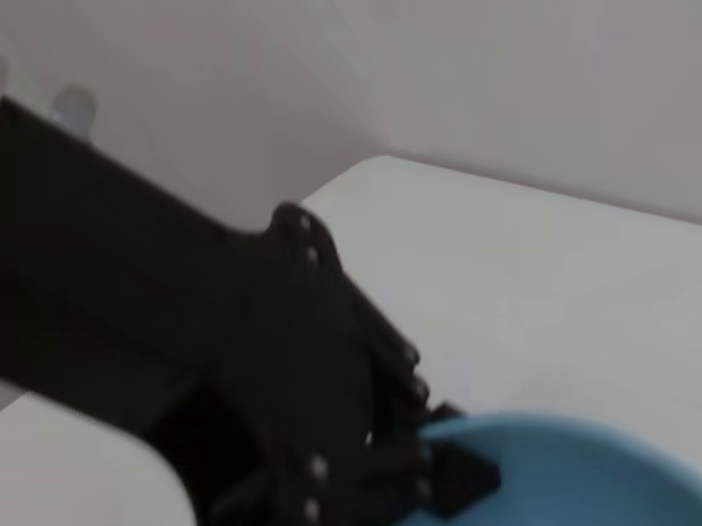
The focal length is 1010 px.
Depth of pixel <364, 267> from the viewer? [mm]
About 692 millimeters
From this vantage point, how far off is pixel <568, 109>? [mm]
About 592 millimeters
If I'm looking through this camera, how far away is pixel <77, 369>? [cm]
About 23.3 centimeters
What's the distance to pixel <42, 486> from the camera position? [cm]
About 63.1 centimeters
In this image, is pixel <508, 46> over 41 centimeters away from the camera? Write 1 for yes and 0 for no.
1
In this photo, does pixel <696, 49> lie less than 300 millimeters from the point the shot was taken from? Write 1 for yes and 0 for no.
0
